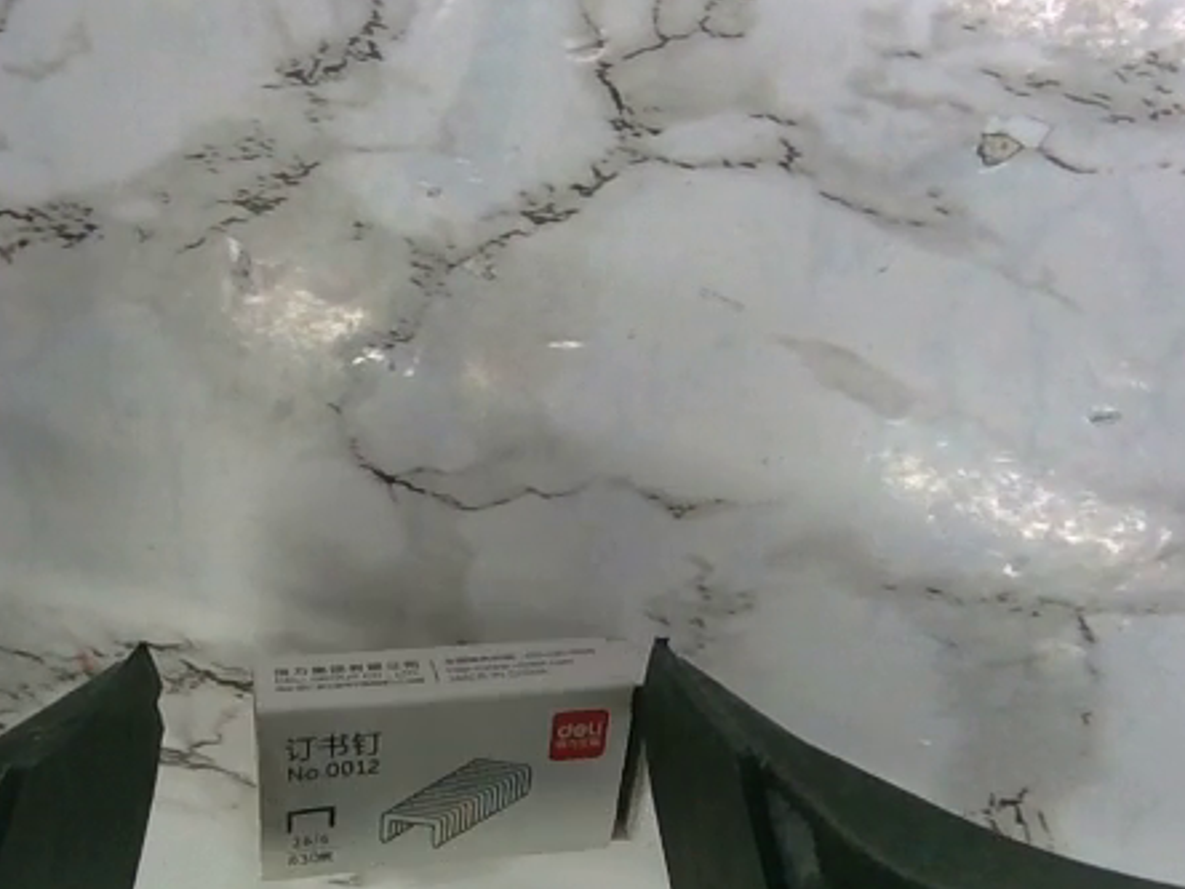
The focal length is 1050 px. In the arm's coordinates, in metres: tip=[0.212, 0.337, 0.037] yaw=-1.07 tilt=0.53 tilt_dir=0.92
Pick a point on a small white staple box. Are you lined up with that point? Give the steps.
Small white staple box: at (401, 756)
Going straight down, the gripper lands at: (399, 685)
Error right in the picture ≈ 0.001 m
Error up in the picture ≈ -0.009 m
Picture right, in the arm's axes = (cos(yaw), sin(yaw)) = (cos(-1.07), sin(-1.07)) = (0.480, -0.877)
Picture up, in the arm's axes = (-sin(yaw), cos(yaw)) = (0.877, 0.480)
Move = error right × picture right + error up × picture up = 0.001 × (0.480, -0.877) + (-0.009) × (0.877, 0.480) = (-0.007, -0.005) m
Goal = tip + move = (0.212, 0.337) + (-0.007, -0.005) = (0.205, 0.332) m
Length of the move = √((-0.007)² + (-0.005)²) = 0.009 m
Lined up (within 0.02 m)? 0.009 < 0.02, so yes
